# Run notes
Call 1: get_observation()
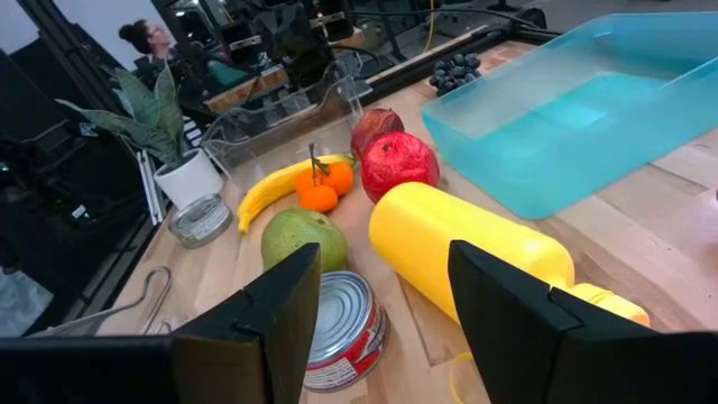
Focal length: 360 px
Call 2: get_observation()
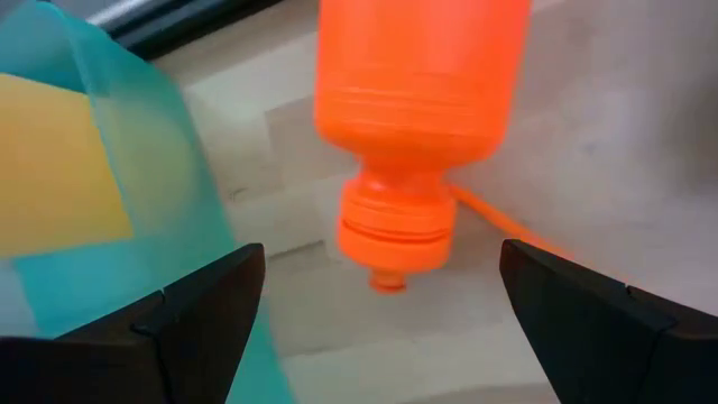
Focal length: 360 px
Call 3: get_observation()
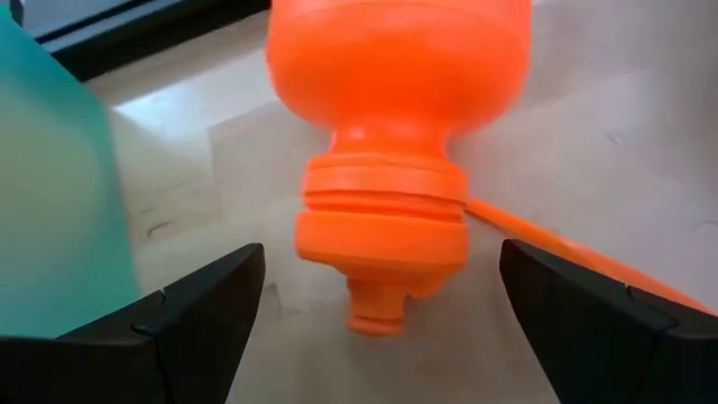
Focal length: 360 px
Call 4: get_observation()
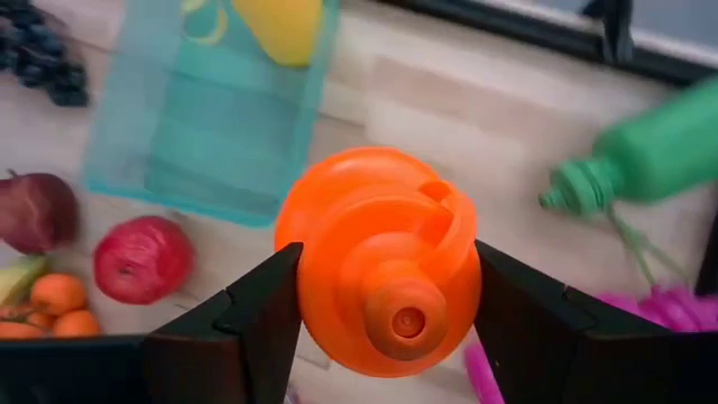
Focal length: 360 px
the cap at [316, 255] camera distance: 8.9 centimetres
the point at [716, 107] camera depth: 27.3 centimetres
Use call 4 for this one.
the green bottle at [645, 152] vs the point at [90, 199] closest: the green bottle at [645, 152]
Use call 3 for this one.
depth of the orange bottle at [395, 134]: 9.1 centimetres
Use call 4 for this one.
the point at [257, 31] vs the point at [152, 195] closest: the point at [257, 31]
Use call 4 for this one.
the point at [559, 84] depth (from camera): 35.2 centimetres
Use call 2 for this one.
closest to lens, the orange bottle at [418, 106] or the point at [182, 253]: the orange bottle at [418, 106]
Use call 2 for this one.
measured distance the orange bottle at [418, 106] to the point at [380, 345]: 12.6 centimetres
